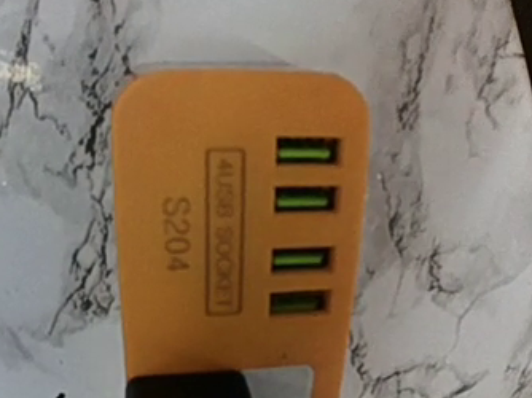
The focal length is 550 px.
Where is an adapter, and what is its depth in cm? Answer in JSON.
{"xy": [241, 164], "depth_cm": 9.9}
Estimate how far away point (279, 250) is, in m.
0.108
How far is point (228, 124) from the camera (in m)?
0.096
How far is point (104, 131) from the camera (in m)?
0.121
